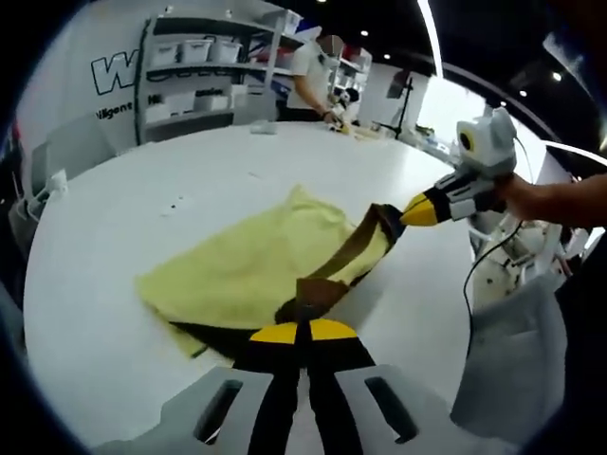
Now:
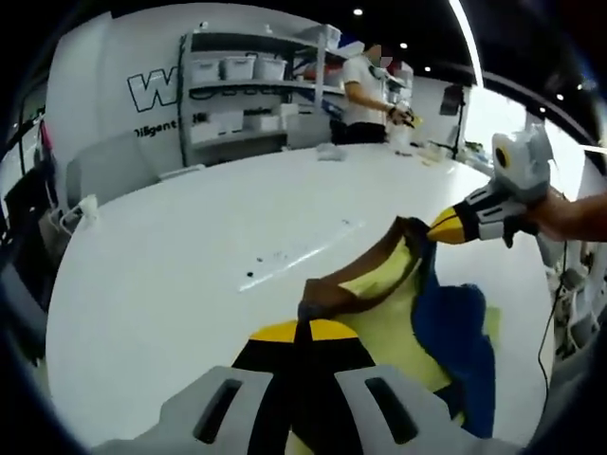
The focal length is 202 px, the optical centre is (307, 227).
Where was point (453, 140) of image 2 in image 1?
[397, 121]
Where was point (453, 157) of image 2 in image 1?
[396, 137]
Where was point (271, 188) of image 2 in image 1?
[203, 154]
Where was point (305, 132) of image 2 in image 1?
[252, 111]
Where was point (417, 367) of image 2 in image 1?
[280, 262]
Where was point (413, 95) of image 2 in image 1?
[369, 79]
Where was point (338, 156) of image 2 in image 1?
[268, 130]
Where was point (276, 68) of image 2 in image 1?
[231, 51]
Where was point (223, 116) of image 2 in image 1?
[176, 97]
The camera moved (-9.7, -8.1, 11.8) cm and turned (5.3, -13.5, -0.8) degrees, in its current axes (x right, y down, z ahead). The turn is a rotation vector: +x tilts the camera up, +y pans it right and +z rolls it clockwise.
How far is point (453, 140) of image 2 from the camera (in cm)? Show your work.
In image 1: (397, 121)
Lens distortion: too large to triangulate
Depth ≈ 153.0 cm
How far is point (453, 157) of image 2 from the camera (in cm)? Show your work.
In image 1: (396, 137)
Lens distortion: too large to triangulate
Depth ≈ 158.3 cm
